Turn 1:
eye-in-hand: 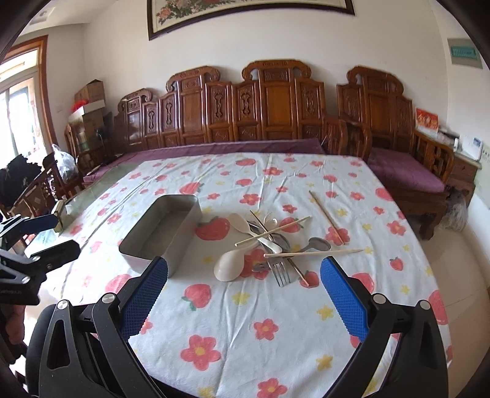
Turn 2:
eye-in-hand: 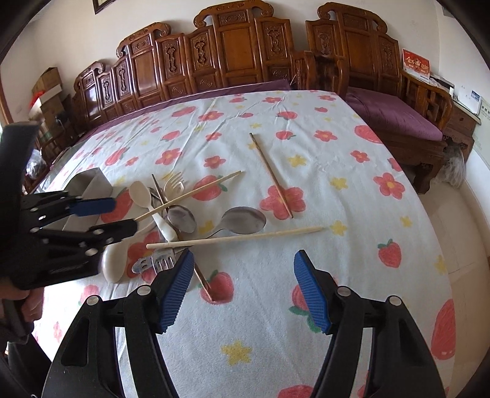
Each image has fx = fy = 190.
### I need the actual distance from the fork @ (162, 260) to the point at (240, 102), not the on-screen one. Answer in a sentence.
I'd say 18.7 inches.

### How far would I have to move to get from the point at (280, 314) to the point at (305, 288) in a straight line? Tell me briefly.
About 2.6 inches.

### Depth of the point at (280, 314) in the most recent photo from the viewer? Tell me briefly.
5.8 inches or so.

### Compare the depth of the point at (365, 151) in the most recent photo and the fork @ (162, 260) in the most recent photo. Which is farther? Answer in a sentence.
The point at (365, 151) in the most recent photo lies farther out.

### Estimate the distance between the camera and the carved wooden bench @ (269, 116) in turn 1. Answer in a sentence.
It's about 50.4 inches away.

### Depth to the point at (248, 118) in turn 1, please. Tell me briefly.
Close to 51.9 inches.

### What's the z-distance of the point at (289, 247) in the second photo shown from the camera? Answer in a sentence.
Its depth is about 7.4 inches.

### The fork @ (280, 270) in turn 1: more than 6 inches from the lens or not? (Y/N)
Y

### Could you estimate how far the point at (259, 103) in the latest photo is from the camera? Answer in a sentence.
The camera is 18.1 inches from the point at (259, 103) in the latest photo.

